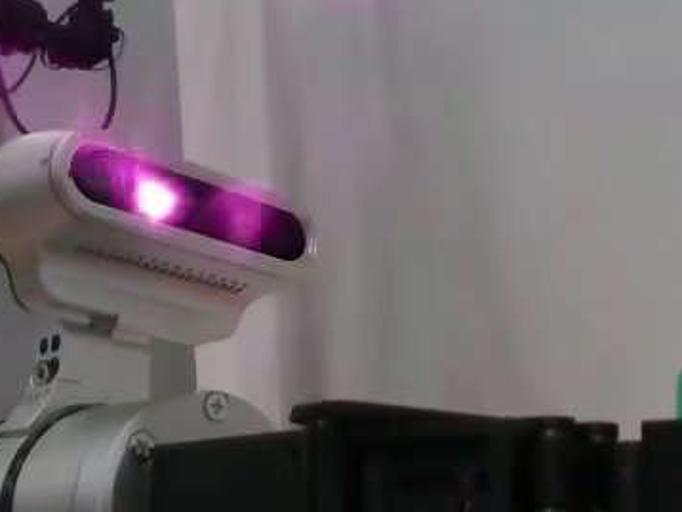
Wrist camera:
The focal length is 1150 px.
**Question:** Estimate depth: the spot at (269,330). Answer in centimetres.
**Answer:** 145.1 cm.

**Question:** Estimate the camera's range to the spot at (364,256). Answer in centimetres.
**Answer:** 126.7 cm.

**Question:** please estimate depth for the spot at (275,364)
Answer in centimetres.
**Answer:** 145.4 cm.

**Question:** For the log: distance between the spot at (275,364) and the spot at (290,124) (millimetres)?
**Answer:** 297 mm.

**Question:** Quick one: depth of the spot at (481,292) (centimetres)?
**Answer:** 105.5 cm.

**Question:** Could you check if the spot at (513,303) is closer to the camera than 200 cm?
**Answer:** Yes.

